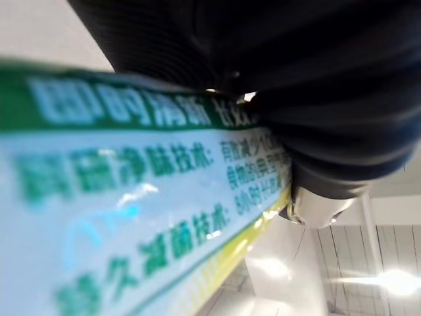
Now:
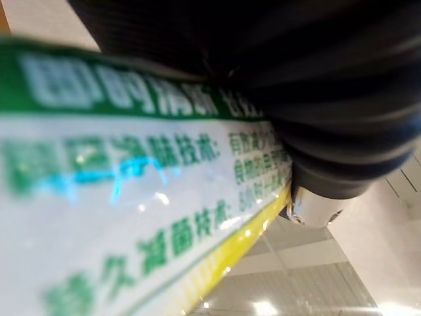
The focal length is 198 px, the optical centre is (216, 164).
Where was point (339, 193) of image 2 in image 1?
on the gripper
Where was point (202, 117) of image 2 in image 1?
moved
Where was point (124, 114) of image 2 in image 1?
moved
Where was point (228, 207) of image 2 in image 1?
moved
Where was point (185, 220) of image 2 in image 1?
moved
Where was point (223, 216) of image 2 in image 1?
moved
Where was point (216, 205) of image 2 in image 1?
moved
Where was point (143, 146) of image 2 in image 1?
moved
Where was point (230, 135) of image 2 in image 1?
moved
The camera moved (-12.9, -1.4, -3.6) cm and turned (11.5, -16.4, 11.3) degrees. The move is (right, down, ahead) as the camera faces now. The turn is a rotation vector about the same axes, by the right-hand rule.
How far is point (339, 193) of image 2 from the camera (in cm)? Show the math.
In image 1: it moves with the camera, so can't triangulate
Depth by eye ≈ 8.5 cm
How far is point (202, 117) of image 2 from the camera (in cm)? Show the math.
In image 1: it moved, so can't triangulate
Depth by eye ≈ 5.7 cm
